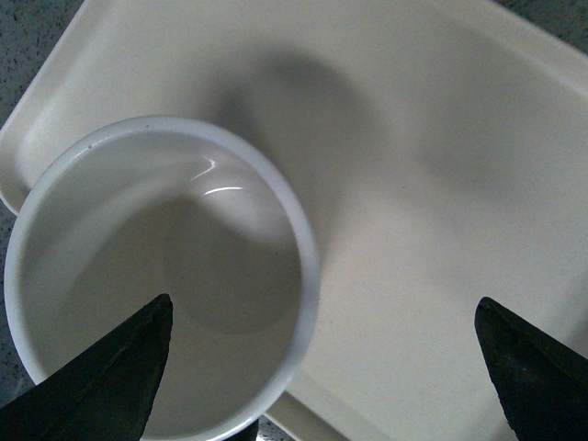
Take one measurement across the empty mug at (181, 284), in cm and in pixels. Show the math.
True span ≈ 8.7 cm
Opposite edges: (25, 200), (305, 351)
Span in the image = √((305 - 25)² + (351 - 200)²) = 318 px
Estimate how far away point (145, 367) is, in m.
0.08
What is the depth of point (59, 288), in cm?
11.3
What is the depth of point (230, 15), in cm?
18.3
